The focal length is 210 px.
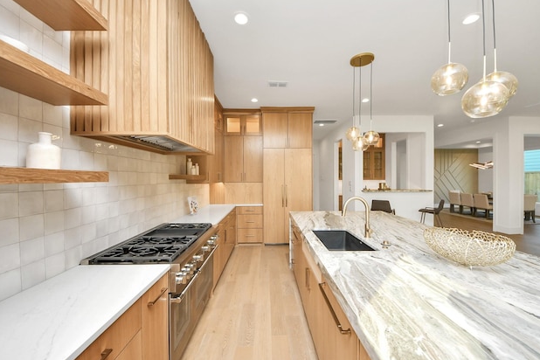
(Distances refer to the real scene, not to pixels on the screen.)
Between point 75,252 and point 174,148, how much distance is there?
115 centimetres

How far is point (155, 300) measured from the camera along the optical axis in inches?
47.7

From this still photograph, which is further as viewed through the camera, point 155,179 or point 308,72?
point 308,72

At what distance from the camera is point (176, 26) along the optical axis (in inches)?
61.5

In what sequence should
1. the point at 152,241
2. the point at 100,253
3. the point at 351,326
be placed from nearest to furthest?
the point at 351,326 < the point at 100,253 < the point at 152,241

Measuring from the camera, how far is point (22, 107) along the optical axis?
105 centimetres

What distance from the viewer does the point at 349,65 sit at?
9.07 ft

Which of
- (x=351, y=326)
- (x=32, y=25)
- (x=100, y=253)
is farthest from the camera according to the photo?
(x=100, y=253)

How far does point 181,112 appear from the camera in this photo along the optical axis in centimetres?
167

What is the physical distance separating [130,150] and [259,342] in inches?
78.9

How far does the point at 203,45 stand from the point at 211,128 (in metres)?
0.91

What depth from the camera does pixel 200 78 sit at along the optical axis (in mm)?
2169

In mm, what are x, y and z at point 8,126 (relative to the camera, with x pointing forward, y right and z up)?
(993, -1226, 252)

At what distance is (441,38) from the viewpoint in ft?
7.15

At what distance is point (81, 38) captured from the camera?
1328mm

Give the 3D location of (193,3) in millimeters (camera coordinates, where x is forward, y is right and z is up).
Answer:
(1801, -659, 1526)

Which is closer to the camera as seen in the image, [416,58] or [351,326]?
[351,326]

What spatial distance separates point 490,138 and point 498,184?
1438 millimetres

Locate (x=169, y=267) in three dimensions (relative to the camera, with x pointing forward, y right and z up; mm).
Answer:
(1336, -636, -553)

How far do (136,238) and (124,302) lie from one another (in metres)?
1.04

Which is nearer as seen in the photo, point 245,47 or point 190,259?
point 190,259

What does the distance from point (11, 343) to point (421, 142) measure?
21.7ft

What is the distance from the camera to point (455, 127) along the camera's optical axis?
634 centimetres
